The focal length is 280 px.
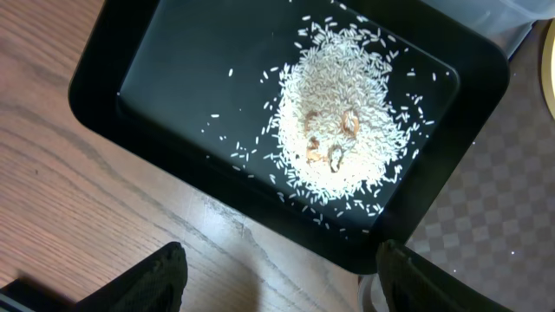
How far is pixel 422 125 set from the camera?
23.1cm

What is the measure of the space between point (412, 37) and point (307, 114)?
0.10 meters

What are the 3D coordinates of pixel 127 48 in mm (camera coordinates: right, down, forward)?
(-124, -88, 229)

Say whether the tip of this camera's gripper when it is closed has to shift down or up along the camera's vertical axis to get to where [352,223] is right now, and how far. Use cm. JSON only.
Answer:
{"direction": "down", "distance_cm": 2.5}

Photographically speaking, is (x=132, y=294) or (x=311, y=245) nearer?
(x=132, y=294)

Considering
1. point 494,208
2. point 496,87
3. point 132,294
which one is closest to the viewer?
point 132,294

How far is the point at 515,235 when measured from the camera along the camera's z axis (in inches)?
9.41

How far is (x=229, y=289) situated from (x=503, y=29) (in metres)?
0.32

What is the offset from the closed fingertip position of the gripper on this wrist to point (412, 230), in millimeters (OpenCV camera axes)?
(98, 20, 110)

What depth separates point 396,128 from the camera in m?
0.23

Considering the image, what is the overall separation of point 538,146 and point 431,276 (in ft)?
0.79

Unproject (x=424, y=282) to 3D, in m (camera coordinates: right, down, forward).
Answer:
(0.035, 0.031, 0.068)

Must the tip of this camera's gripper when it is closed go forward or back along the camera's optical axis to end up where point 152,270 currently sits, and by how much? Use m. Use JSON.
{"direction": "back", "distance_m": 0.021}

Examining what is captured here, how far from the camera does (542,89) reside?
222 mm

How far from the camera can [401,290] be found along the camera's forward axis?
8.1 cm

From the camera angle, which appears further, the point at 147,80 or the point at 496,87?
the point at 147,80

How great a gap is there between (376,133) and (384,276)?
0.507 feet

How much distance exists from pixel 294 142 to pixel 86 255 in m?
0.23

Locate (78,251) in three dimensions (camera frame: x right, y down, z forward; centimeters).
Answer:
(-19.3, 9.2, 26.8)

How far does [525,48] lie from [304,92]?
0.18 meters

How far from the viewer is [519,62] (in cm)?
22.0

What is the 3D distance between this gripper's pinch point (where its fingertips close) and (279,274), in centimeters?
18.1

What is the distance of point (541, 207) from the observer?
23.5 centimetres

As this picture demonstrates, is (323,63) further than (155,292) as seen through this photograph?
Yes

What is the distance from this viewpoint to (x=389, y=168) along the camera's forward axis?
23.7cm

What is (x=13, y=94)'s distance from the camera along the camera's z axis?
25.1cm

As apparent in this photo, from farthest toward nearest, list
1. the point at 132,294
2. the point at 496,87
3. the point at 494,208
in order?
1. the point at 494,208
2. the point at 496,87
3. the point at 132,294
